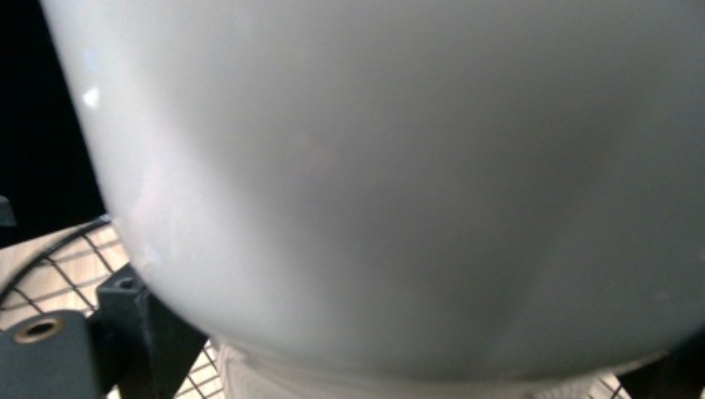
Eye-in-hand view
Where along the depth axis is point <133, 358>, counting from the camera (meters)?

It's roughly 0.067 m from the lens.

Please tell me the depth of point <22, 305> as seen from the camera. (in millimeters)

It's about 326 mm away.

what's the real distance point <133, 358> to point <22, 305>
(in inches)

About 14.6 in.

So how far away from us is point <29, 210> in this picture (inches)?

That's 12.8 in.

